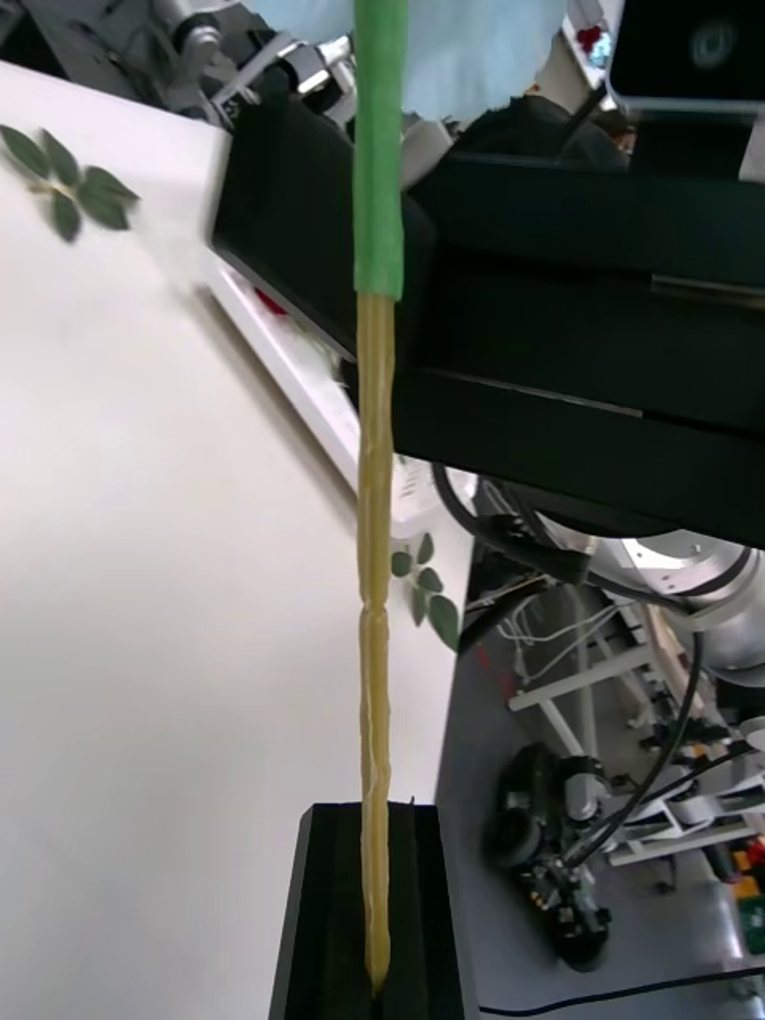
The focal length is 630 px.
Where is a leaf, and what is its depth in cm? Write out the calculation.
Position in the image: (445, 617)
Edges: (443, 596), (443, 643)
Size in the image = 643 - 596 = 47 px
True size: about 5.6 cm
Depth = focal length * true size / size in the image = 630 * 5.6 / 47 = 75.1 cm
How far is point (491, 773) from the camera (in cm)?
235.4
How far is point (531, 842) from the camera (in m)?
1.994
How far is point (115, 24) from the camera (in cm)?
200.5
